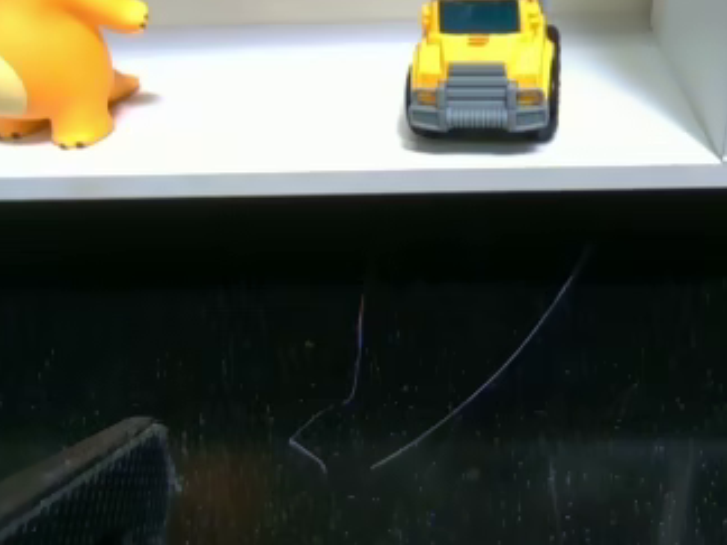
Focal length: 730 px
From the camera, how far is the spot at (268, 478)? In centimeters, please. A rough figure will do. 30
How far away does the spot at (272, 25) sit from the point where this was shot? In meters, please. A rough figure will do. 0.47
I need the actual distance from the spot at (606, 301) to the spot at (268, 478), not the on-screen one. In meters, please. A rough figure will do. 0.18
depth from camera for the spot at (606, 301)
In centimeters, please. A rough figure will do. 36
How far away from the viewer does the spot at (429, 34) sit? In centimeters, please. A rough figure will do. 29
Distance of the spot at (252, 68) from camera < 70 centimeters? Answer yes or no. yes
